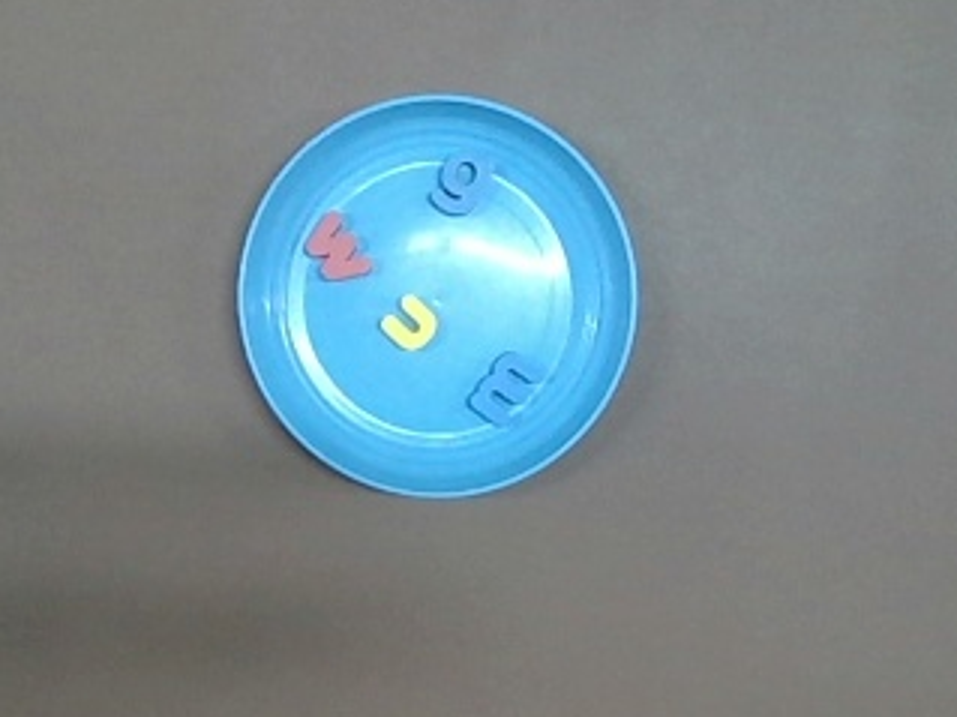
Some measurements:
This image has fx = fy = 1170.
What distance is the blue plate from the camera at? Roughly is fine.

~23 in

Looking at the picture, what's the actual width of the blue plate? Roughly is fine.

~8 in

